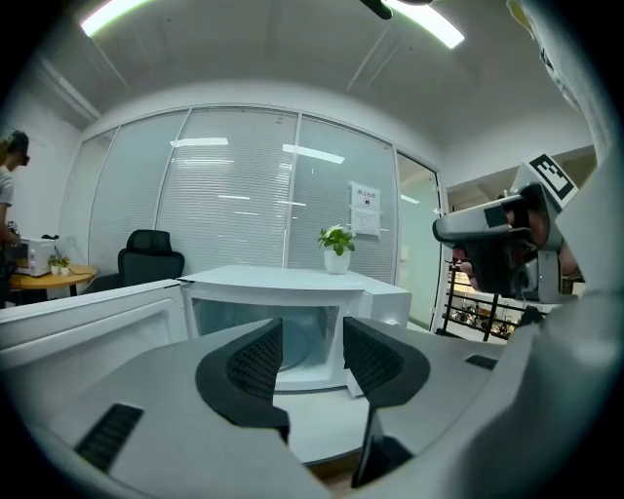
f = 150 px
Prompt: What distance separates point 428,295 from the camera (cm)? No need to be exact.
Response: 165 centimeters, roughly.

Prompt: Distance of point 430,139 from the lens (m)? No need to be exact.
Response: Its depth is about 1.69 meters.

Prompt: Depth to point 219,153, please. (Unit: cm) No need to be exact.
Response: Depth: 101 centimeters.

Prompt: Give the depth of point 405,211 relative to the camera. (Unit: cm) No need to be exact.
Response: 150 centimeters from the camera.

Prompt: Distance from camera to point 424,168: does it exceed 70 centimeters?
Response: yes

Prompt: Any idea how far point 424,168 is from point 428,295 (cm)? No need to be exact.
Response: roughly 181 centimeters

